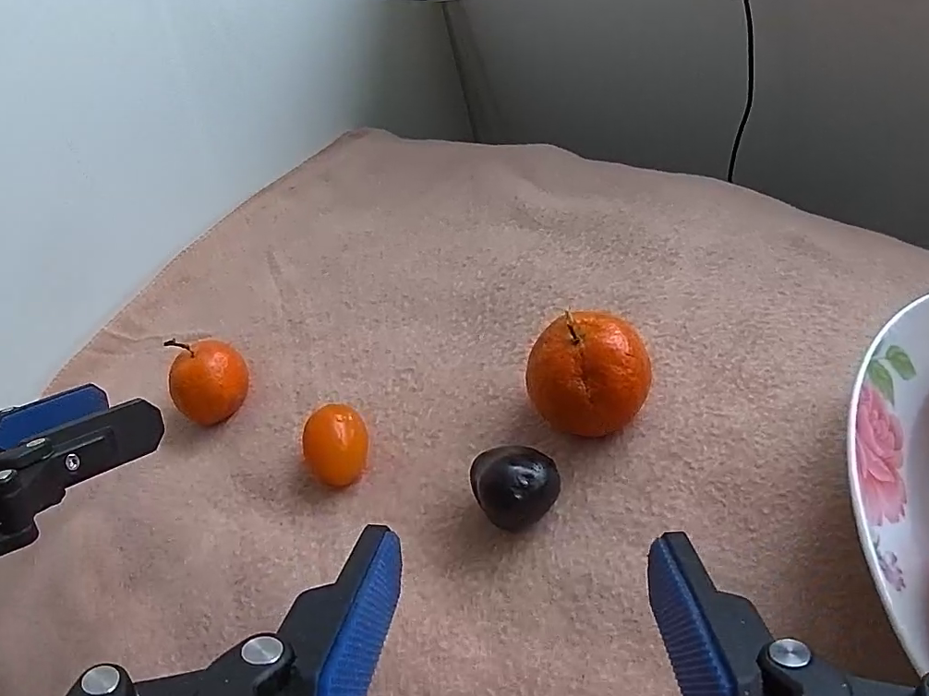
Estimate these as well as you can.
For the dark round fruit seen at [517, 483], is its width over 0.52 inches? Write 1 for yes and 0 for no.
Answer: 1
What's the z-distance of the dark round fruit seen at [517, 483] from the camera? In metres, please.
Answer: It's roughly 0.158 metres from the lens.
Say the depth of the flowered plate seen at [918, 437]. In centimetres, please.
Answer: 14.6 centimetres, roughly.
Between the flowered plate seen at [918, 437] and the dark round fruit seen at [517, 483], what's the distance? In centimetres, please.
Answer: It comes to 12.6 centimetres.
